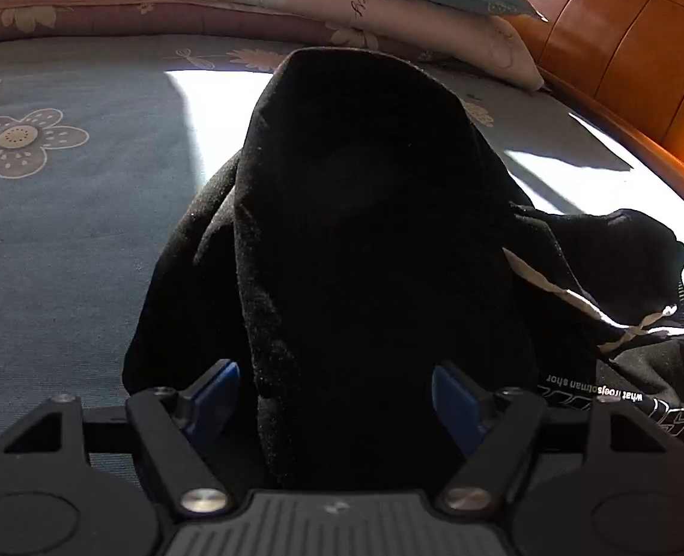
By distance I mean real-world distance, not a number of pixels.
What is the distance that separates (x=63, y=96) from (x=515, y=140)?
2.362ft

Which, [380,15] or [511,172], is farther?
[380,15]

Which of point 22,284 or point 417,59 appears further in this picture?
point 417,59

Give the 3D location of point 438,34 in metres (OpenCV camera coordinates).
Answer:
(0.232, -0.581, 0.943)

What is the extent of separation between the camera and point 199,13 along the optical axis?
763 mm

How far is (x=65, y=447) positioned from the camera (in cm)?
6.9

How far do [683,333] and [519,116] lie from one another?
2.119 feet

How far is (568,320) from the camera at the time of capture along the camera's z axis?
29.2 cm

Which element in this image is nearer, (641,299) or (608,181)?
(641,299)

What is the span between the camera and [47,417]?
0.254 feet

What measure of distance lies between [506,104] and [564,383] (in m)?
0.815

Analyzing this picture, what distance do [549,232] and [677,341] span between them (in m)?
0.198

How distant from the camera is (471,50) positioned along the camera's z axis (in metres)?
0.992

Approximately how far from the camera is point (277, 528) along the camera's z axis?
5.4cm

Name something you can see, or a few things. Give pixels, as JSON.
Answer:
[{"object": "black trouser leg", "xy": [365, 231]}]

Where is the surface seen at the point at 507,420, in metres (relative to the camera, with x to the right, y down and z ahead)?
(0.033, 0.029, 0.083)

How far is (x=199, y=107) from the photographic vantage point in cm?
52.0

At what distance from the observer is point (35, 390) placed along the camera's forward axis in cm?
21.0
